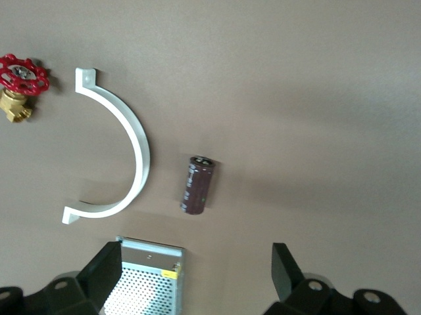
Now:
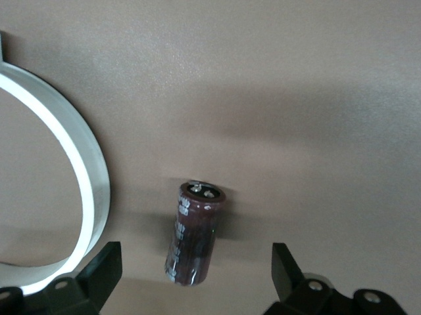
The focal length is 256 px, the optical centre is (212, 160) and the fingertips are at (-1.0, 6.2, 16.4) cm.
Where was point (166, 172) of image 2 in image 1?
[182, 150]
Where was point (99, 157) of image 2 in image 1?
[145, 140]
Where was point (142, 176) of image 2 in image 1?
[168, 151]
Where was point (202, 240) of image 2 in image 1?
[201, 188]
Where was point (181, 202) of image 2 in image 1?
[190, 166]
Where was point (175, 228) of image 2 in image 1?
[186, 181]
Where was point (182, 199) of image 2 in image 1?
[191, 165]
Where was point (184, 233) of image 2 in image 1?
[191, 183]
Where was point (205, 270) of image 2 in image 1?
[203, 206]
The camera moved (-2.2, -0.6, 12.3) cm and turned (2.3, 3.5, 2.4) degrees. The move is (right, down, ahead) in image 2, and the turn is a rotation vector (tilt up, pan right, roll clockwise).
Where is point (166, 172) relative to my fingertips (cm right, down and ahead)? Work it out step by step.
Same point in image 1: (182, 150)
Lens distortion: small
Corrected for the turn = (182, 150) rotated by (-2.3, -3.5, -2.4) degrees = (166, 162)
Shift in y = 162 - 172 = -10 px
Pixels from centre = 162 - 160 = 2 px
Depth = (focal length * move down - pixels from centre * move ahead) / shift = (256 * (-0.6) - 2 * 12.3) / (-10) = (-153.6 - 24.6) / (-10) = -178.2 / (-10) = 17.8 cm
Right of the camera = (x - centre x) * depth / focal length = (166 - 212) * 17.8 / 256 = -3.2 cm
Down from the camera = (y - centre y) * depth / focal length = (172 - 160) * 17.8 / 256 = 0.8 cm
Offset = (right, down, depth) - fingertips = (-3.2, 0.8, 17.8) - (-1.0, 6.2, 16.4) = (-2.2, -5.4, 1.4) cm
Between the fingers? no
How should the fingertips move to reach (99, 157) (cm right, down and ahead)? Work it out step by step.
Same point in image 1: (145, 140)
Lens distortion: small
Corrected for the turn = (145, 140) rotated by (-2.3, -3.5, -2.4) degrees = (128, 153)
Shift in x = 128 - 99 = 29 px
Pixels from centre = 128 - 212 = -84 px
Depth = (focal length * move right - pixels from centre * move ahead) / shift = (256 * (-2.2) - (-84) * 12.3) / 29 = (-563.2 - (-1033.2)) / 29 = 470 / 29 = 16.2 cm
Right of the camera = (x - centre x) * depth / focal length = (99 - 212) * 16.2 / 256 = -7.2 cm
Down from the camera = (y - centre y) * depth / focal length = (157 - 160) * 16.2 / 256 = -0.2 cm
Offset = (right, down, depth) - fingertips = (-7.2, -0.2, 16.2) - (-1.0, 6.2, 16.4) = (-6.2, -6.4, -0.2) cm
Between the fingers? no
